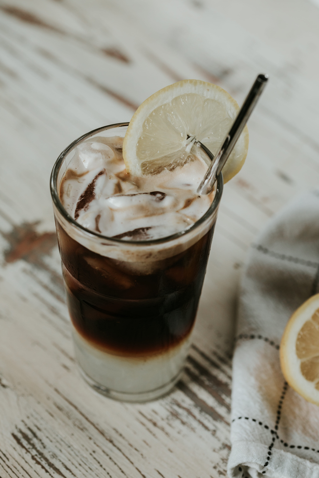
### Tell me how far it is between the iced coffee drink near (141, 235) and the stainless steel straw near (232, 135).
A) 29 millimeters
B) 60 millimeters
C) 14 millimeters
B

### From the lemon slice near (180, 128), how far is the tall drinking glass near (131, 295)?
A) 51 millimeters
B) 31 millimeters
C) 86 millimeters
C

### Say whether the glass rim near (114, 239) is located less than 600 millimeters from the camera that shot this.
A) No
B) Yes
B

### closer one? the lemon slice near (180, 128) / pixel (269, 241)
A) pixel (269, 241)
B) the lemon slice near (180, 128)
B

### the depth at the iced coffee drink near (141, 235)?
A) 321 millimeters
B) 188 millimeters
A

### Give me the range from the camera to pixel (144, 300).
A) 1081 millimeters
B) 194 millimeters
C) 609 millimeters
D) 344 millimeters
D

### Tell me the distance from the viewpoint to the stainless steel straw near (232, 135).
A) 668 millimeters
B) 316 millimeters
B

